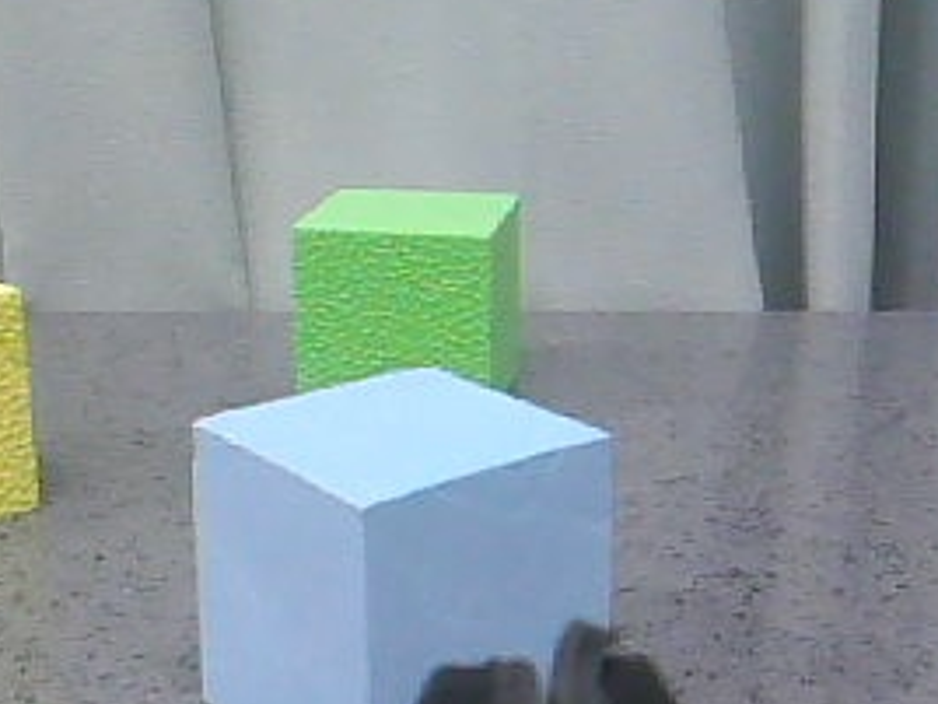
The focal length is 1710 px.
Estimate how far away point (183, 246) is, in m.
0.638
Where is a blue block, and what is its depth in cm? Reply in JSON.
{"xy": [400, 523], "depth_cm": 29.9}
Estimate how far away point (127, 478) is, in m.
0.474
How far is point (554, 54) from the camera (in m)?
0.628
